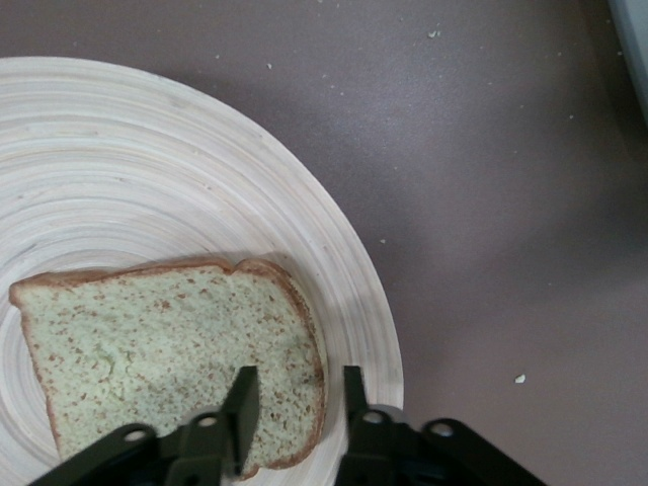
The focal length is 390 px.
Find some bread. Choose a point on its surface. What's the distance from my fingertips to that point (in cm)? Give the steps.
Where the fingertips would meet: at (300, 387), depth ~ 16.4 cm
Bread: at (147, 344), depth ~ 18.5 cm
Ahead = object depth - fingertip depth = 18.5 - 16.4 = 2.1 cm
Right of the fingertips ~ -7.4 cm
Down from the fingertips ~ -1.2 cm
Straight-line distance = sqrt(ahead**2 + right**2 + down**2) = sqrt(2.1**2 + (-7.4)**2 + (-1.2)**2) = 7.8 cm
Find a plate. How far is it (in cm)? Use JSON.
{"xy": [129, 169], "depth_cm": 17.6}
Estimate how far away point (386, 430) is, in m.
0.11
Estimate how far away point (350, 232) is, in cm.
16.5
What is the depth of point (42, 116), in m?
0.16
